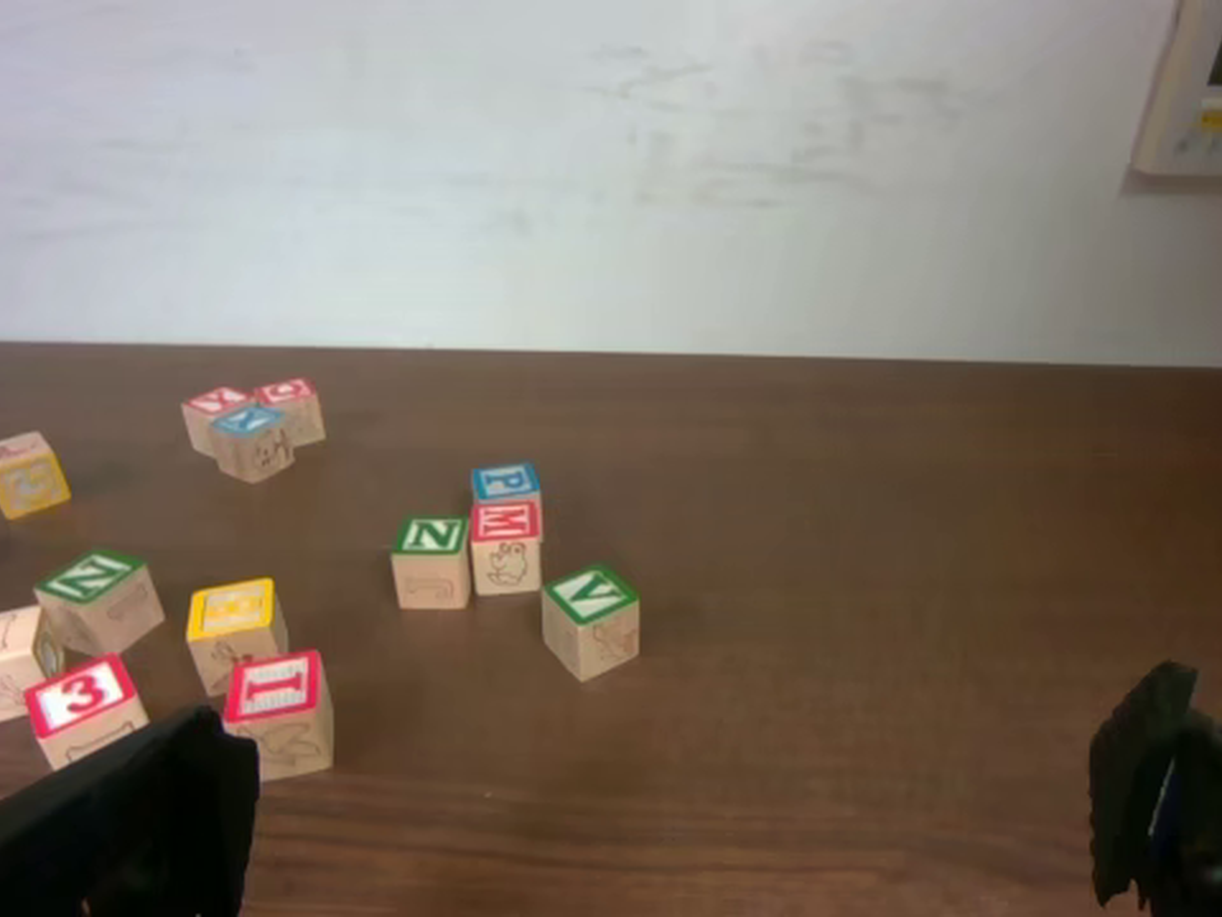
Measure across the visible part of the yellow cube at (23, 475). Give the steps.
Physical size: about 4.0 cm
Opposite edges: (10, 439), (36, 511)
Apparent size = sqrt((36 - 10)^2 + (511 - 439)^2) = 77 px
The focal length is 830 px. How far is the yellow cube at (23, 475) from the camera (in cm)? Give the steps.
Distance = focal length * physical size / apparent size = 830 * 4.0 / 77 = 43.1 cm
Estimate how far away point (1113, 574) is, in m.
0.402
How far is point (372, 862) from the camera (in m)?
0.265
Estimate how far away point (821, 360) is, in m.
0.626
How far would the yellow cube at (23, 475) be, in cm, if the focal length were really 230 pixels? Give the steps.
Distance = focal length * physical size / apparent size = 230 * 4.0 / 77 = 11.9 cm
